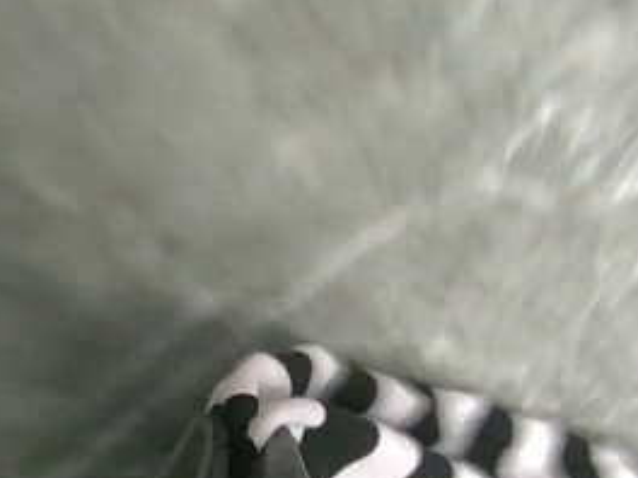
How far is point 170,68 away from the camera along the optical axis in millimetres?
175

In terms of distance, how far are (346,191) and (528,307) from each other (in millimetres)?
76

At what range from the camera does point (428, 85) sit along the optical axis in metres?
0.21

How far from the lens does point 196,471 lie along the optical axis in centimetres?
11.5

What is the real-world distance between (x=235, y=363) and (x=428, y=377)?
61mm

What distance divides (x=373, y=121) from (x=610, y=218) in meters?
0.09

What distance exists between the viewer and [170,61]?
0.17m

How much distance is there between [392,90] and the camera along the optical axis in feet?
0.67

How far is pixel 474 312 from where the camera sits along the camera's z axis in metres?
0.24

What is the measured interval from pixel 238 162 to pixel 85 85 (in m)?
0.04

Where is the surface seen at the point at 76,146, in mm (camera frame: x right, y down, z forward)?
(-44, -16, 170)

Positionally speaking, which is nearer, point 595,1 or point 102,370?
point 102,370

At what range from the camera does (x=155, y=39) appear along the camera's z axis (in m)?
0.17

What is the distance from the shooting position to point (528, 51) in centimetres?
22.1

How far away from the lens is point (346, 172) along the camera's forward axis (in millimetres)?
206

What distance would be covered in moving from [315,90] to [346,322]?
5.8 centimetres

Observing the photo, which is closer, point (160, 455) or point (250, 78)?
point (250, 78)

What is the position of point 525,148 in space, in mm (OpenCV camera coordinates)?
(50, -21, 233)

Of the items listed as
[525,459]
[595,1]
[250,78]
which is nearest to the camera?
[250,78]

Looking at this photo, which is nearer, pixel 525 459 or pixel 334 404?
pixel 334 404

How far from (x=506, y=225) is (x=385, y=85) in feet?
0.19

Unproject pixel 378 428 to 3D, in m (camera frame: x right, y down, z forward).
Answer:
(0.014, 0.045, 0.223)

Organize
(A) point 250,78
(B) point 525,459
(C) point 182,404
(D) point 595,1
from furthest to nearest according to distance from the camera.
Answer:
(B) point 525,459, (D) point 595,1, (C) point 182,404, (A) point 250,78
